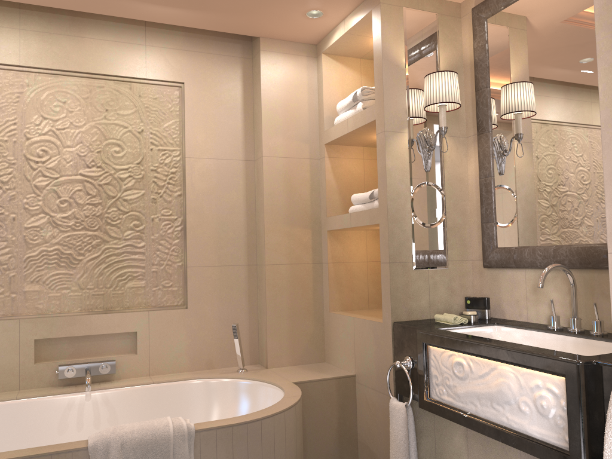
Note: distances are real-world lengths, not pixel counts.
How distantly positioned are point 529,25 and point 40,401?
2892 millimetres

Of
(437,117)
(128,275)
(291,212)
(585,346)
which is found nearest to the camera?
(585,346)

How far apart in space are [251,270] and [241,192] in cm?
48

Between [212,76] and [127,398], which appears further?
[212,76]

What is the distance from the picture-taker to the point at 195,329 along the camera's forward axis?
3.06m

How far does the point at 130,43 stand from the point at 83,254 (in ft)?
4.01

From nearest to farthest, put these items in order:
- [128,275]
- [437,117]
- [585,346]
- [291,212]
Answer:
1. [585,346]
2. [437,117]
3. [128,275]
4. [291,212]

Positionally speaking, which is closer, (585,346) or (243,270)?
(585,346)

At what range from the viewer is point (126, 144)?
300 centimetres

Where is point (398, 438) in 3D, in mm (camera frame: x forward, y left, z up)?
(2300, -401, -906)

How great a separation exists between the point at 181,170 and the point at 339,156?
95cm

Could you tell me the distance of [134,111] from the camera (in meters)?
3.02

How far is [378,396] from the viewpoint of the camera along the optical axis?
8.66 feet

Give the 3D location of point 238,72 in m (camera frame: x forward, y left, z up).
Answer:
(3.26, 0.42, 0.97)

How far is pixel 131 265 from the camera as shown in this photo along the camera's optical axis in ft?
9.74

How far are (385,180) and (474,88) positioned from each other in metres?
0.69

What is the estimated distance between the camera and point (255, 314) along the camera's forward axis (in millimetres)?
3210

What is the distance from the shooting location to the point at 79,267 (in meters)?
2.87

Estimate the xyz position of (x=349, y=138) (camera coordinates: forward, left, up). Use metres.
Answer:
(3.08, -0.26, 0.53)

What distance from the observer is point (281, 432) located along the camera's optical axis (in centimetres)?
221

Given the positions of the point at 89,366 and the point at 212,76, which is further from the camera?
the point at 212,76

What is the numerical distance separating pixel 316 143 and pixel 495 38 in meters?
1.18

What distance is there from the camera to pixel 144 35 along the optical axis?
120 inches
